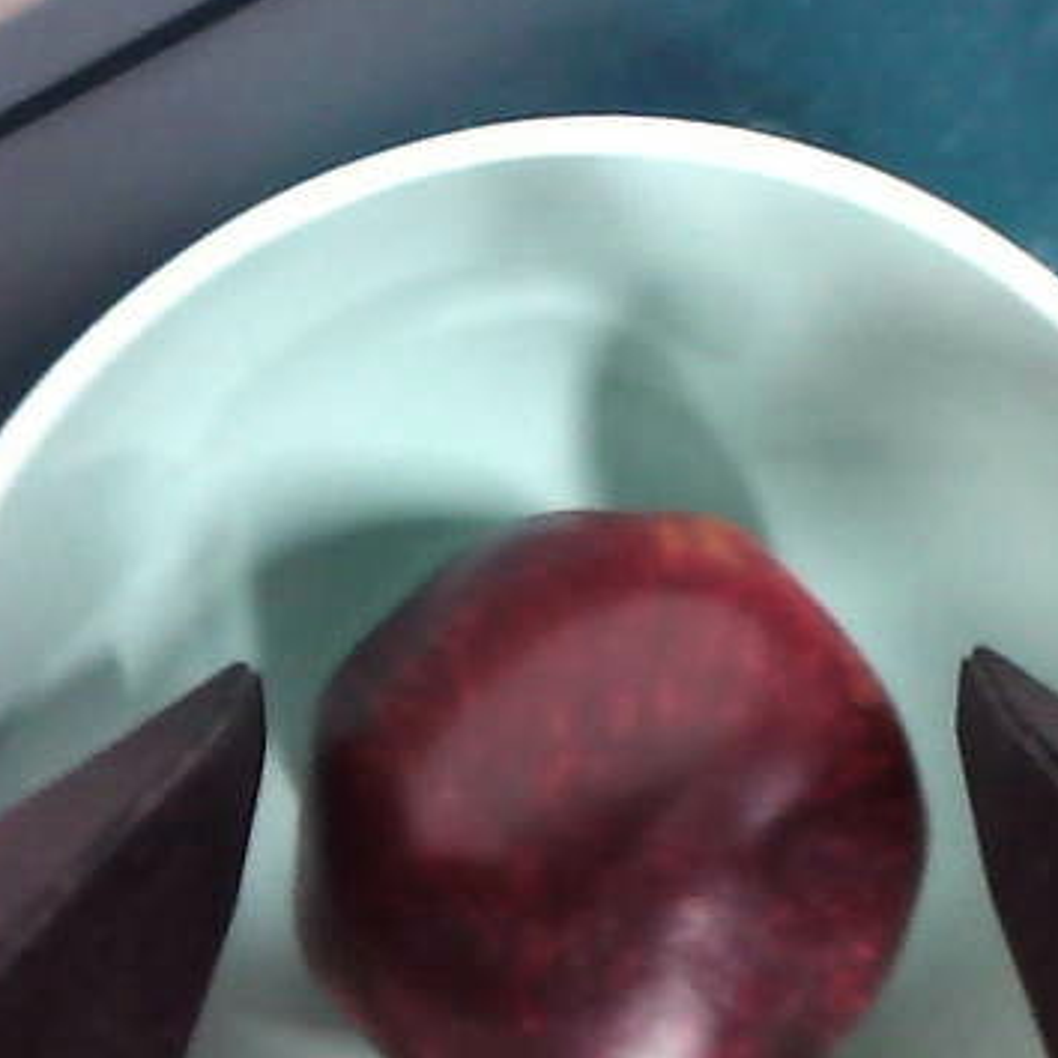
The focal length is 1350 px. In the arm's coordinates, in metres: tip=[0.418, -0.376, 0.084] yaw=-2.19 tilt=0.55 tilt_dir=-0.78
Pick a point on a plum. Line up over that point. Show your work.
Plum: pixel (623, 832)
Where the gripper would land: (628, 695)
Offset right in the image ≈ -0.002 m
Offset up in the image ≈ -0.010 m
Image right, in the arm's axes = (cos(yaw), sin(yaw)) = (cos(-2.19), sin(-2.19)) = (-0.580, -0.814)
Image up, in the arm's axes = (-sin(yaw), cos(yaw)) = (0.814, -0.580)
Move = offset right × image right + offset up × image up = -0.002 × (-0.580, -0.814) + (-0.010) × (0.814, -0.580) = (-0.007, 0.007) m
Target = tip + move = (0.418, -0.376) + (-0.007, 0.007) = (0.411, -0.369) m
Length of the move = √((-0.007)² + 0.007²) = 0.010 m
Lined up before the move (within 0.02 m)? 0.010 < 0.02, so yes
